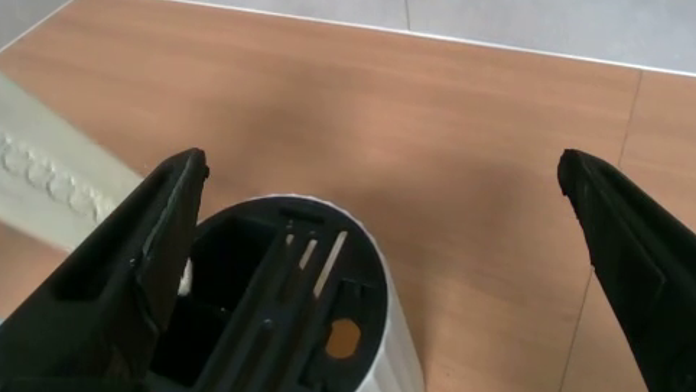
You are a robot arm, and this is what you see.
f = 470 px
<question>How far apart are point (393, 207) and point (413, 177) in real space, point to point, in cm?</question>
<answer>Approx. 4.9 cm.</answer>
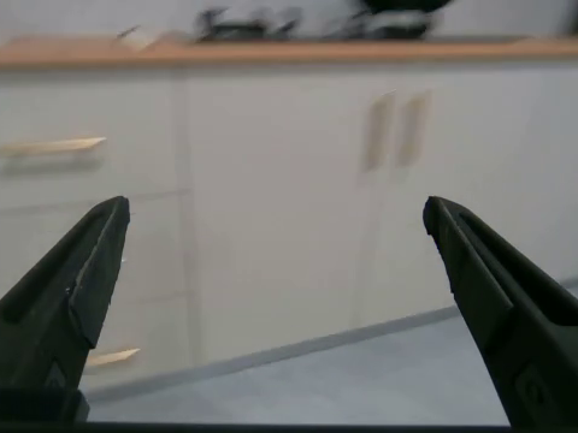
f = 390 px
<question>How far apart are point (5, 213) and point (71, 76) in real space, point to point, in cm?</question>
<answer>Approx. 25.7 cm.</answer>
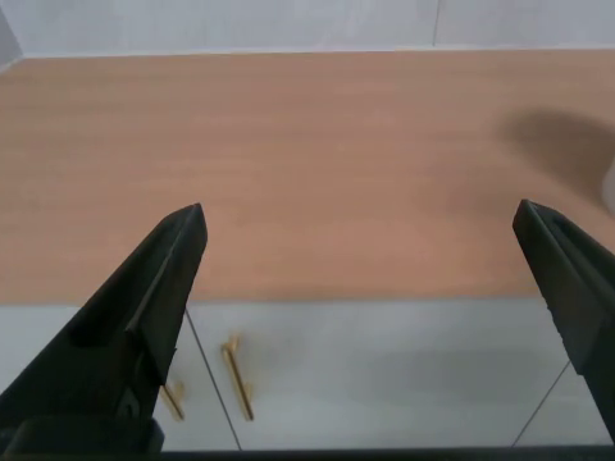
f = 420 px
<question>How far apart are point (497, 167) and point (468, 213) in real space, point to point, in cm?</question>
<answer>Approx. 10.3 cm.</answer>
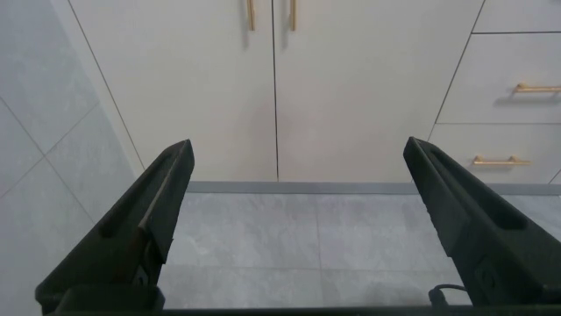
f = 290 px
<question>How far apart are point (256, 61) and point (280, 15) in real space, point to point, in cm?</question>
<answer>Approx. 11.5 cm.</answer>
